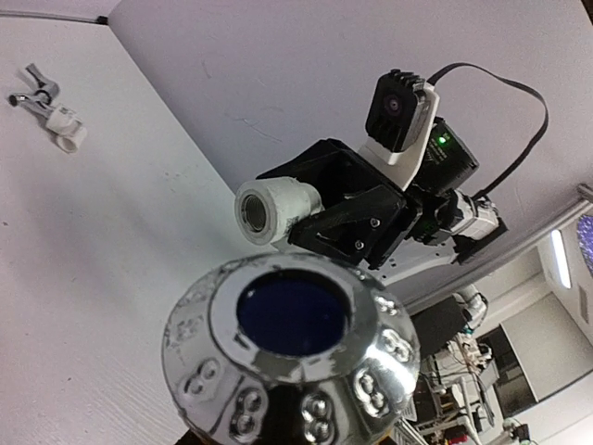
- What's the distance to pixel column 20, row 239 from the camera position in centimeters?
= 24.1
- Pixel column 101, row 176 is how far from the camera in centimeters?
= 38.2
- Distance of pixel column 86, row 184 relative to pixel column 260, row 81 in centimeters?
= 40.8
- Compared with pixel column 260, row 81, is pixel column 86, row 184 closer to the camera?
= yes
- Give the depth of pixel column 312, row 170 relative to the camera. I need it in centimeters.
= 22.6
